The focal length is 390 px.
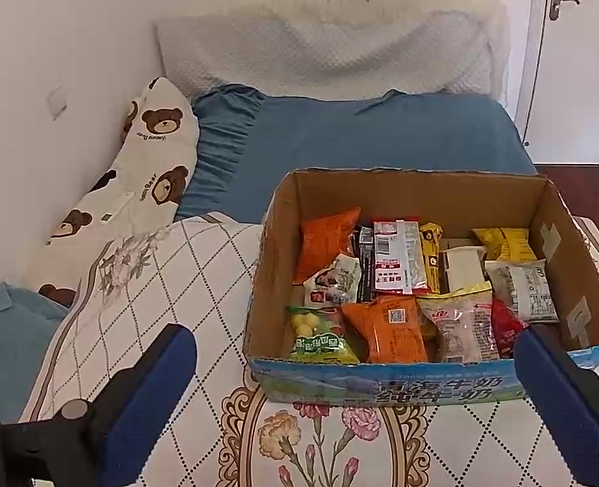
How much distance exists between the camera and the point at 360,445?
0.347 metres

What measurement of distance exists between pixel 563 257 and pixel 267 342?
1.137 ft

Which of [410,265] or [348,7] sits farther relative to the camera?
[348,7]

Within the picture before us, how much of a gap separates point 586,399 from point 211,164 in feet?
4.631

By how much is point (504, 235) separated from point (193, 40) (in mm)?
1630

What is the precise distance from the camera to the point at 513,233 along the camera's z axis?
44.3 centimetres

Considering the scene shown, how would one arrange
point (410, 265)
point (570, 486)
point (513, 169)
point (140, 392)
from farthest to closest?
point (513, 169), point (410, 265), point (570, 486), point (140, 392)

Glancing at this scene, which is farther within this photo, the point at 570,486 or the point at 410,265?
the point at 410,265

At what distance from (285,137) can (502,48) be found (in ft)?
3.373

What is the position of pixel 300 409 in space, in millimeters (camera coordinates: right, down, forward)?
(-3, 172, 377)

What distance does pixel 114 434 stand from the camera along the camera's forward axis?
2.79 inches

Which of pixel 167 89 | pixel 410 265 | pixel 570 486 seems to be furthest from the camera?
pixel 167 89

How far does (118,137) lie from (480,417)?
1538mm

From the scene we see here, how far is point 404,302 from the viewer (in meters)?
0.391

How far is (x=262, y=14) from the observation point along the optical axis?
1.455 m

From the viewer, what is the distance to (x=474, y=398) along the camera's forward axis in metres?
0.333

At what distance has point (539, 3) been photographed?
4.094 ft

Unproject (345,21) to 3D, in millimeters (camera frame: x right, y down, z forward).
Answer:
(169, -928, 1428)

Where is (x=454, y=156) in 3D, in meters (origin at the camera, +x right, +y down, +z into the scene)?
(0.523, -0.294, 1.215)

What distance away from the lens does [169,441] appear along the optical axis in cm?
36.7

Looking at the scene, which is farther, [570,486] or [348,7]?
[348,7]

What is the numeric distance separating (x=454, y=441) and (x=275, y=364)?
19.5 cm

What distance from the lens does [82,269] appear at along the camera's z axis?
3.255ft
